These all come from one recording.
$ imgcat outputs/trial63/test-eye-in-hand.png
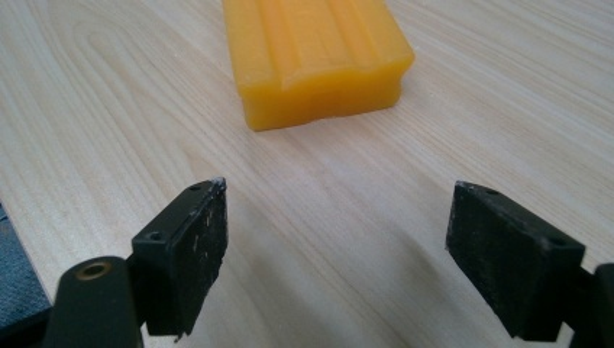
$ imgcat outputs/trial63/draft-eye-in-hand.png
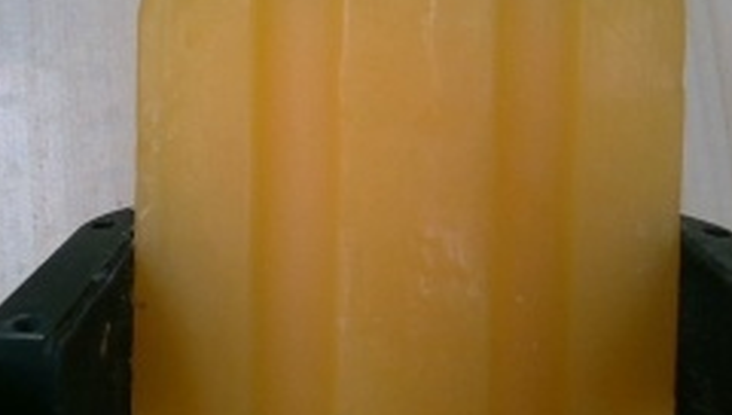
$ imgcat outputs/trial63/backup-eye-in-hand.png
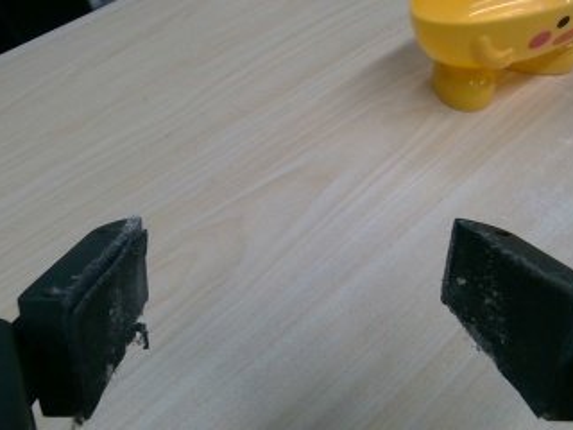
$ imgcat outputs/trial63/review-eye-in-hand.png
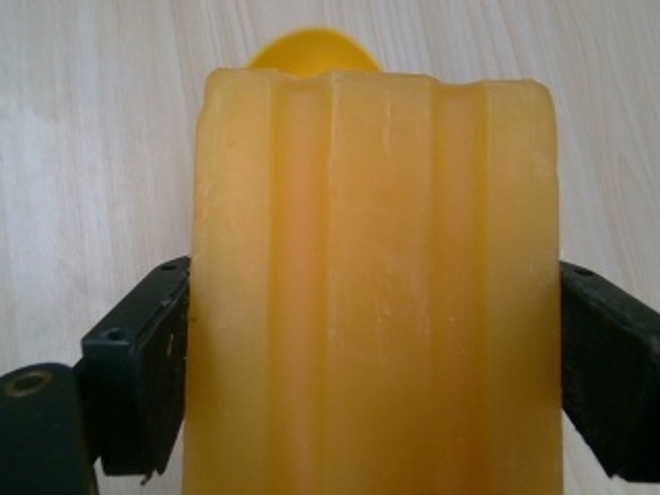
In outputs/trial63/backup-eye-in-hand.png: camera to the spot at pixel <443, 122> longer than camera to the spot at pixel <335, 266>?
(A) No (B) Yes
B

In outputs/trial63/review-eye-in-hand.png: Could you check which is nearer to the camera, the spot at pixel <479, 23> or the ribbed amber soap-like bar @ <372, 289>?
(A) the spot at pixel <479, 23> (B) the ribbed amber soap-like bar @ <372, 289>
B

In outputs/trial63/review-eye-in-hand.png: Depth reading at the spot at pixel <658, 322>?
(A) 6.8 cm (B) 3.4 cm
A

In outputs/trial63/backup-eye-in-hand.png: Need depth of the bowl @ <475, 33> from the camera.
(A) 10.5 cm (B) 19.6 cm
B

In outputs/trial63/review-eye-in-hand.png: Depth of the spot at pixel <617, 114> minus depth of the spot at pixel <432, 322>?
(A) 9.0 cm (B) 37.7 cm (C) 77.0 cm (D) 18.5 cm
D

